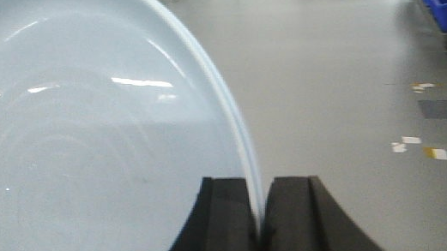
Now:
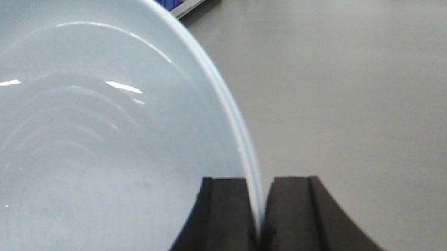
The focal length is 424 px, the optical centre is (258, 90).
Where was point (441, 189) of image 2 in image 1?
[350, 142]
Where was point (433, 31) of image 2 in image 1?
[337, 23]
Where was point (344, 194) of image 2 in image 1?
[274, 156]
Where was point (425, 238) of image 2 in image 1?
[340, 179]
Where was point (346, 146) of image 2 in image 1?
[272, 119]
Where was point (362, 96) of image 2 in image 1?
[282, 79]
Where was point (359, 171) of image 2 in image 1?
[284, 138]
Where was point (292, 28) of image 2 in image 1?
[214, 29]
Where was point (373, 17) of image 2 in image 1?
[286, 15]
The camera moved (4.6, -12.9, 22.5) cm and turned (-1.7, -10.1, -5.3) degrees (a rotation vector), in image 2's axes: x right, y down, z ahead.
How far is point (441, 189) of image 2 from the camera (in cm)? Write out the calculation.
Same point in image 1: (350, 142)
Lens distortion: small
With the camera's turn undone = (350, 142) rotated by (1.7, 10.1, 5.3) degrees = (427, 144)
Disparity in y = 144 − 189 = -45 px
Pixels from centre = 144 − 90 = 54 px
Depth = (focal length × move down − pixels from centre × move ahead) / disparity = (424 × (-12.9) − 54 × 22.5) / (-45) = (-5469.6 − 1215) / (-45) = -6684.6 / (-45) = 148.5 cm
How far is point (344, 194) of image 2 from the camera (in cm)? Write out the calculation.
Same point in image 1: (274, 156)
Lens distortion: small
With the camera's turn undone = (274, 156) rotated by (1.7, 10.1, 5.3) degrees = (344, 149)
Disparity in y = 149 − 194 = -45 px
Pixels from centre = 149 − 90 = 59 px
Depth = (focal length × move down − pixels from centre × move ahead) / disparity = (424 × (-12.9) − 59 × 22.5) / (-45) = (-5469.6 − 1327.5) / (-45) = -6797.1 / (-45) = 151.0 cm
